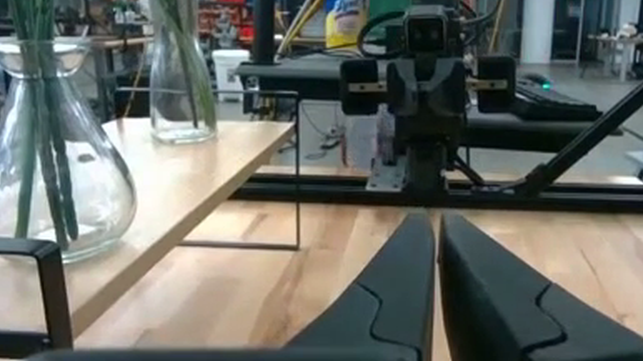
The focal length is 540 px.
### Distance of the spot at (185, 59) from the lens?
Around 0.542 m.

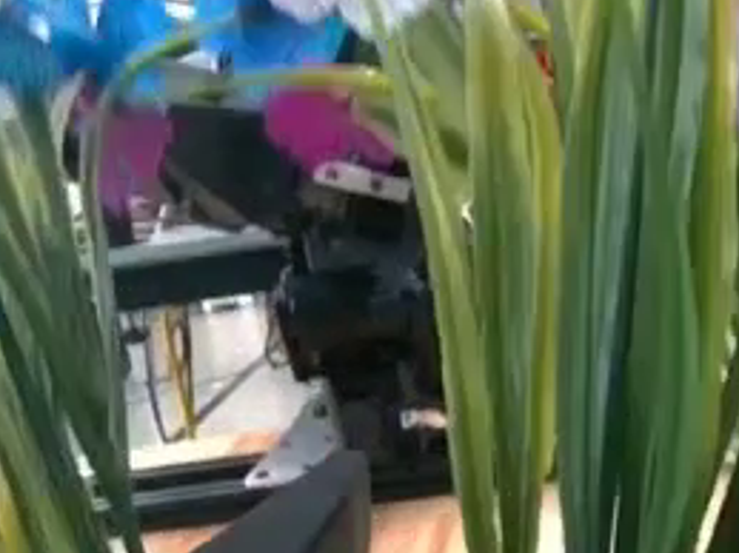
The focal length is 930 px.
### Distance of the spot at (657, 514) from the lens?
Around 0.096 m.

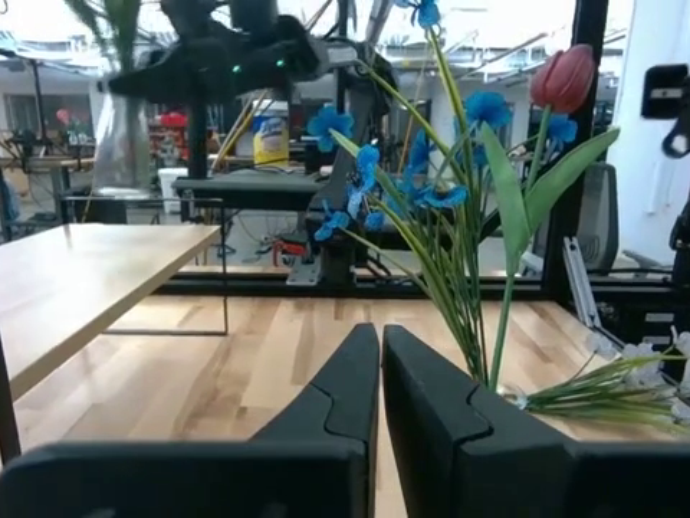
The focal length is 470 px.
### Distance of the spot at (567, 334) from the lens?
Around 0.642 m.

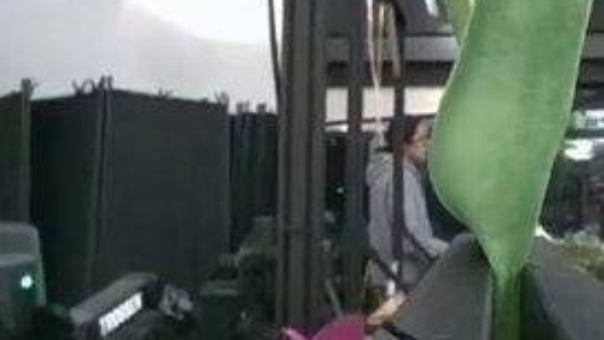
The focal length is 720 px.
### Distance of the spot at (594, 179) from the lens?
Around 4.173 m.

